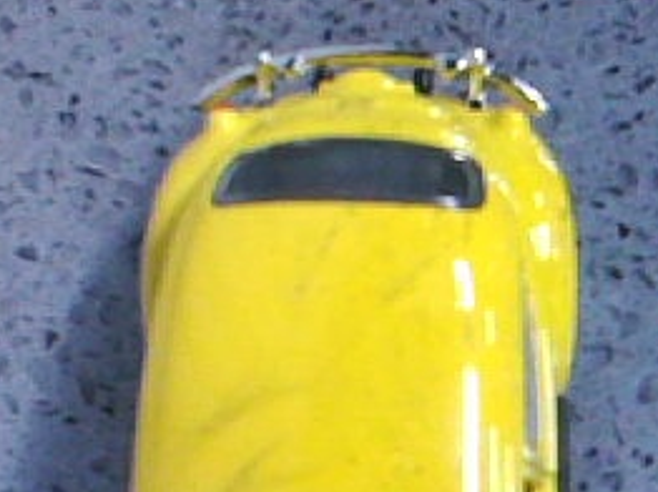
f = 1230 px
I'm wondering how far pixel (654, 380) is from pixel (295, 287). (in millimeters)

63

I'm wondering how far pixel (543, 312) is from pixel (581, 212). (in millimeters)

32

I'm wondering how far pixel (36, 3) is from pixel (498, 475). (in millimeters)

107

